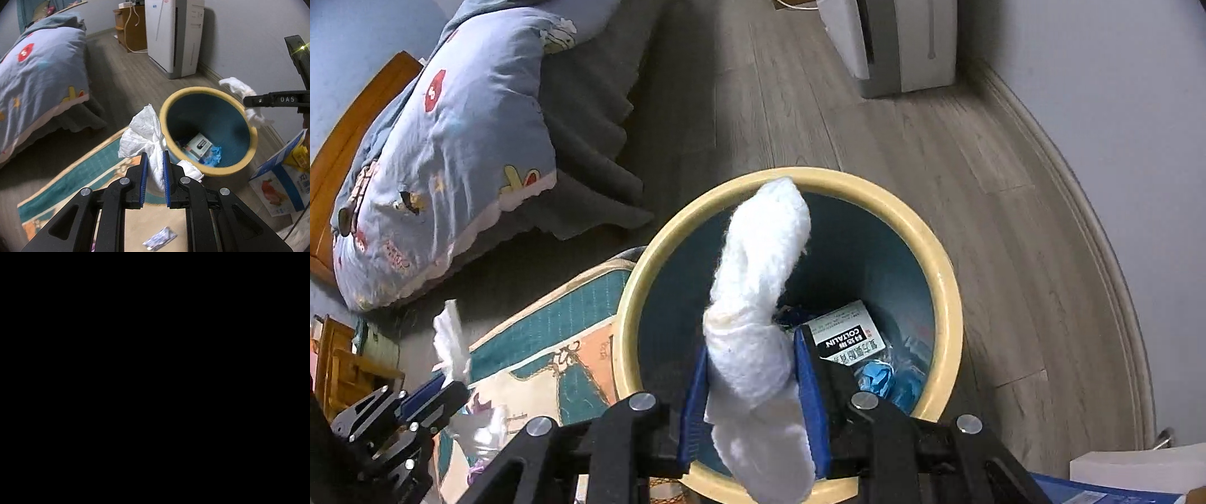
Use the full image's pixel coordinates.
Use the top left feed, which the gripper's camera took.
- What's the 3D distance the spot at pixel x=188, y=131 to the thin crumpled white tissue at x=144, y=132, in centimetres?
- 38.0 cm.
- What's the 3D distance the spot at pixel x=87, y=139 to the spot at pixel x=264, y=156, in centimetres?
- 90.6 cm.
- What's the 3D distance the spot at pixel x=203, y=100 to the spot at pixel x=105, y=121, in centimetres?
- 43.9 cm.
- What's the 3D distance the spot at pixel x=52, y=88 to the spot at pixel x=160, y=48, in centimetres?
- 71.4 cm.
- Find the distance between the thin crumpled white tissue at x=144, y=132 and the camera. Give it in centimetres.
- 12.5 cm.
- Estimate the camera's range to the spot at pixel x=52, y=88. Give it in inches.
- 9.8 in.
